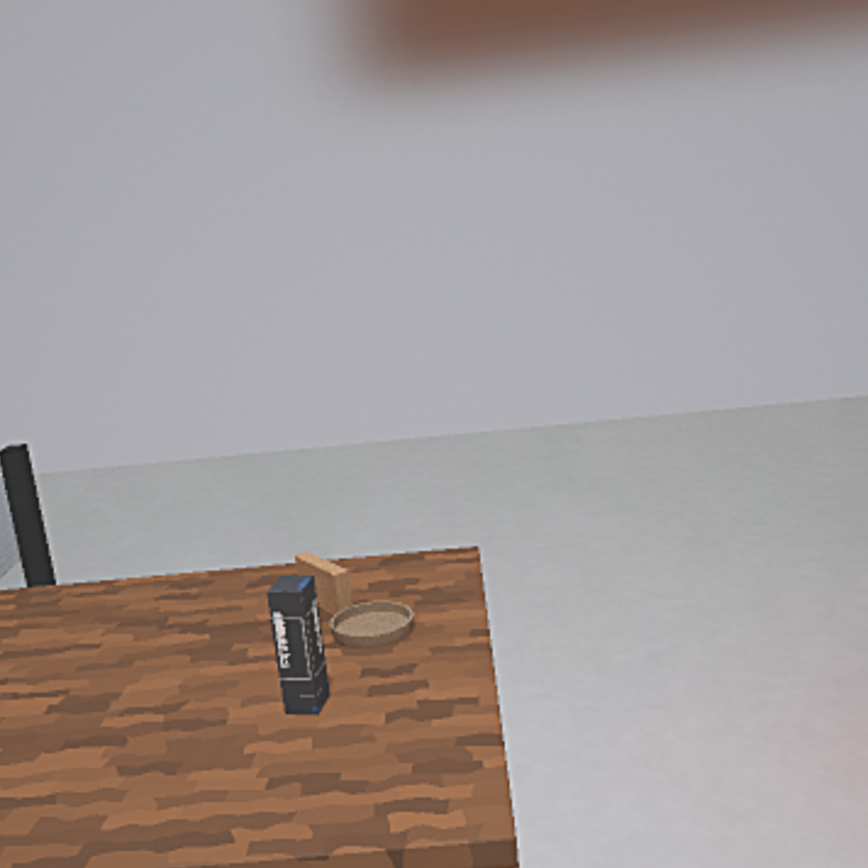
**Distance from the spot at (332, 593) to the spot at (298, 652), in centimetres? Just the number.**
23

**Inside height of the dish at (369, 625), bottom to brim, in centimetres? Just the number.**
1

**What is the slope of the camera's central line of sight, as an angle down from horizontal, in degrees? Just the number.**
14

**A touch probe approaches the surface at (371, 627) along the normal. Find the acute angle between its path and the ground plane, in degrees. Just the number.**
84

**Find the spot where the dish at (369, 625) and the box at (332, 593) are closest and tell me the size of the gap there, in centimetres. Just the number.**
1

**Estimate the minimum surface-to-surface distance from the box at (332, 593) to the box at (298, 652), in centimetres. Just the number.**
18

